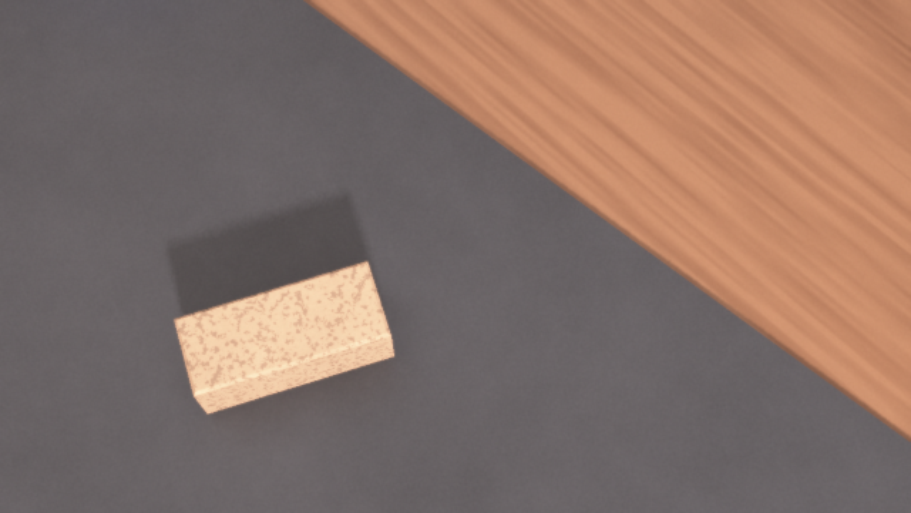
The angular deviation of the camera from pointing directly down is 20°.
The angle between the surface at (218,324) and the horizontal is 0°.
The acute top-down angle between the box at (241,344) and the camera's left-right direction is 18°.
